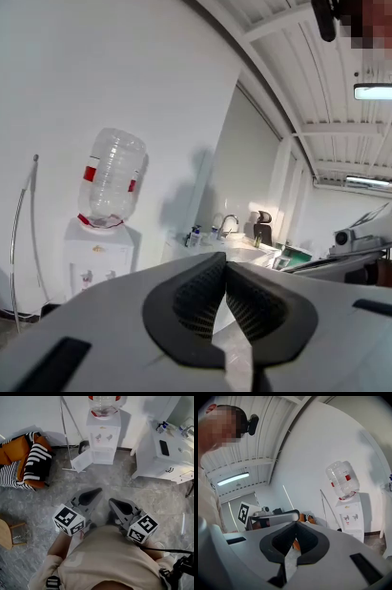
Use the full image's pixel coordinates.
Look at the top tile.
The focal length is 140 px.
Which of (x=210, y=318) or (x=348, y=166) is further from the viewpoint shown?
(x=348, y=166)

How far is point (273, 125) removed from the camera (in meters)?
2.072

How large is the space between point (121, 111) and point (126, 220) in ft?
2.159

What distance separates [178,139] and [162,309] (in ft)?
3.466

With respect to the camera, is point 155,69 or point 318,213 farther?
point 318,213

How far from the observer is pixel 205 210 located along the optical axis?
59.80 inches

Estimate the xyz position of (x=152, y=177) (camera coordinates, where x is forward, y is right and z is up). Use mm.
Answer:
(944, -289, 123)

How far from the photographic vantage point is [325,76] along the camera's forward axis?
1.002 meters

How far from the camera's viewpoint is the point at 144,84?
2.557ft

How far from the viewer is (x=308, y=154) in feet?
8.688

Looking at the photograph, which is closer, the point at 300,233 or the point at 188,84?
the point at 188,84

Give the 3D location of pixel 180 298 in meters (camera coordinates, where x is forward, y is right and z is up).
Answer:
(0.067, -0.010, -0.053)

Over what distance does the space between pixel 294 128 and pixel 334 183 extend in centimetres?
331.5

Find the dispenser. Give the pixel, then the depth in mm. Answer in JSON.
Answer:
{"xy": [101, 257], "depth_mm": 561}

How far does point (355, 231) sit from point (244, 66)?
192.8cm

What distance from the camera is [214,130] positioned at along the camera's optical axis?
3.847 feet

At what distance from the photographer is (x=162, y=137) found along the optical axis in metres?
0.927

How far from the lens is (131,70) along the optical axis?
70.6cm
